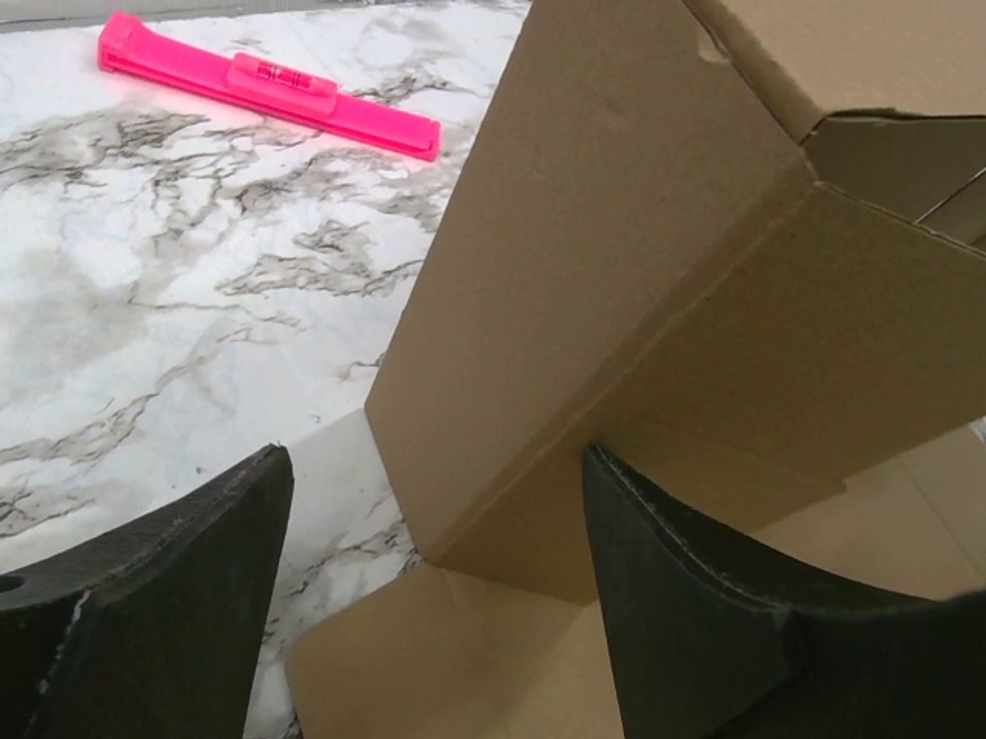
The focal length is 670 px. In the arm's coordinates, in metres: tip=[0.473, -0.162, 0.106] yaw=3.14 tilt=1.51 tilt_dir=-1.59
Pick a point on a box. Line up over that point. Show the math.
Box: pixel (707, 299)
Where the gripper would land: (360, 587)
Gap right in the picture ≈ 0.026 m
Gap up in the picture ≈ -0.002 m
Picture right, in the arm's axes = (cos(yaw), sin(yaw)) = (cos(3.14), sin(3.14)) = (-1.000, 0.002)
Picture up, in the arm's axes = (-sin(yaw), cos(yaw)) = (-0.002, -1.000)
Move = gap right * picture right + gap up * picture up = 0.026 * (-1.000, 0.002) + (-0.002) * (-0.002, -1.000) = (-0.026, 0.002) m
New position = tip + move = (0.473, -0.162) + (-0.026, 0.002) = (0.447, -0.160) m
Length of the move = sqrt((-0.026)^2 + 0.002^2) = 0.026 m
Lined up already (within 0.02 m)? 0.026 >= 0.02, so no
